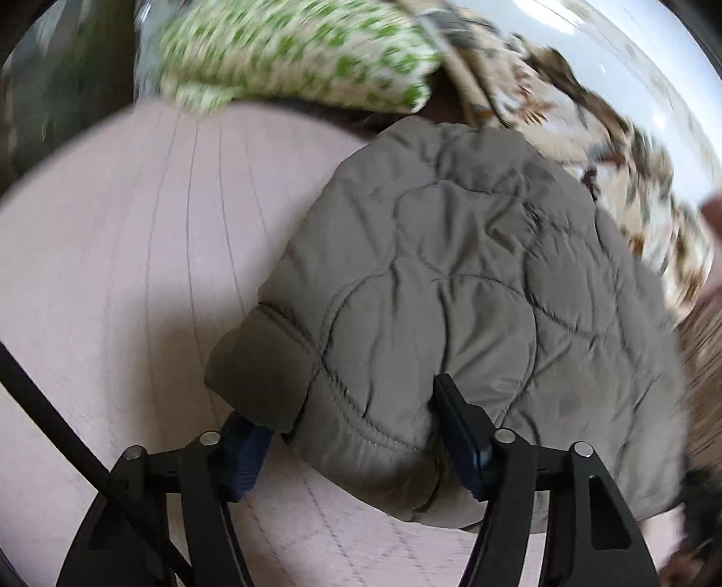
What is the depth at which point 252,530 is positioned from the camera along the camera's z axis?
104 millimetres

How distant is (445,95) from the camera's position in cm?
35.5

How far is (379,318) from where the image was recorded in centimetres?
11.2

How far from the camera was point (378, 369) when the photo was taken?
0.100 metres

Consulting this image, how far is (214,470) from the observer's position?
0.059 meters

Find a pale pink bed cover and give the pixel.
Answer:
(103, 274)

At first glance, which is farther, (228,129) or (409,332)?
(228,129)

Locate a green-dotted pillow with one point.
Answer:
(294, 50)

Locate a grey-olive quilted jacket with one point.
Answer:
(452,274)

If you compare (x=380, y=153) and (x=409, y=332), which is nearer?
(x=409, y=332)

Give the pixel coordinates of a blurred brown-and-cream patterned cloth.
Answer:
[615, 148]

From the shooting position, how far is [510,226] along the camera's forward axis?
6.31 inches

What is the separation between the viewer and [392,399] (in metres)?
0.095

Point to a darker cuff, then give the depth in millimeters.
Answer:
(261,367), 89 millimeters

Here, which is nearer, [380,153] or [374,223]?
[374,223]

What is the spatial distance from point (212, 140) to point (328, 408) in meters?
0.373

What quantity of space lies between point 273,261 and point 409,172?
4.81 inches

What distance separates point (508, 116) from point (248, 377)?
0.436 m

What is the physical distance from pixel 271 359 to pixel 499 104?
0.418 meters

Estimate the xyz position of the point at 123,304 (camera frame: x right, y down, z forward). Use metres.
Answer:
(-0.167, 0.006, 0.151)

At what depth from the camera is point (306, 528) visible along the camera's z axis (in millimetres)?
113

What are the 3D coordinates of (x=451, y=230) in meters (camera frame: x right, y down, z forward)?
(0.053, -0.037, 0.159)
